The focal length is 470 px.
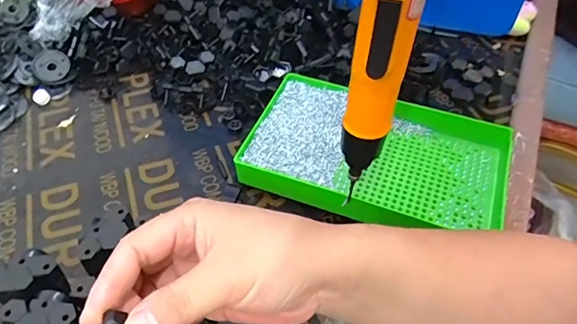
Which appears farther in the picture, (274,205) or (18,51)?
(18,51)

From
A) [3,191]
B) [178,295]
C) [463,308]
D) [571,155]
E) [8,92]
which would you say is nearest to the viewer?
[178,295]

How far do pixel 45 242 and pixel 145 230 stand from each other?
235 millimetres

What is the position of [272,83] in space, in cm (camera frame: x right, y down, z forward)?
(-1.9, -9.3, 55.0)

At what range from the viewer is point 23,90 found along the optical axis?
0.567 m

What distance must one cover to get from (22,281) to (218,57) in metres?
0.349

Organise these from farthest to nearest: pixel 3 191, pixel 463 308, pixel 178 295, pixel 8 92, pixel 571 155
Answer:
1. pixel 571 155
2. pixel 8 92
3. pixel 3 191
4. pixel 463 308
5. pixel 178 295

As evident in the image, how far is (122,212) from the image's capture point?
403 mm

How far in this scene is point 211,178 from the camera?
0.483 m

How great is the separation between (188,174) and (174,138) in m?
0.059

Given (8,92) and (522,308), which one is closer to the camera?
(522,308)

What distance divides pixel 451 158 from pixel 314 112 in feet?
0.490

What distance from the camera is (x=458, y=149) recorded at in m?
0.500

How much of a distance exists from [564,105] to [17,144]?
3.163 ft

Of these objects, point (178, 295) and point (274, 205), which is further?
point (274, 205)

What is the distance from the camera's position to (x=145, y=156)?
501mm

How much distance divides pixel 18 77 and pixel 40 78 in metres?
0.028

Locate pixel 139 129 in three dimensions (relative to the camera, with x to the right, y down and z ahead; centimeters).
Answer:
(-17.1, -3.8, 52.8)

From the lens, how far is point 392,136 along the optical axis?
1.671ft

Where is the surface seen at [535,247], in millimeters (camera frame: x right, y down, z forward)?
(176, 61, 341)

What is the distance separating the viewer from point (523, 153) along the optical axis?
51.0 centimetres

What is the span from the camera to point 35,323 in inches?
13.16

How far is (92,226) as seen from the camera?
0.399 meters
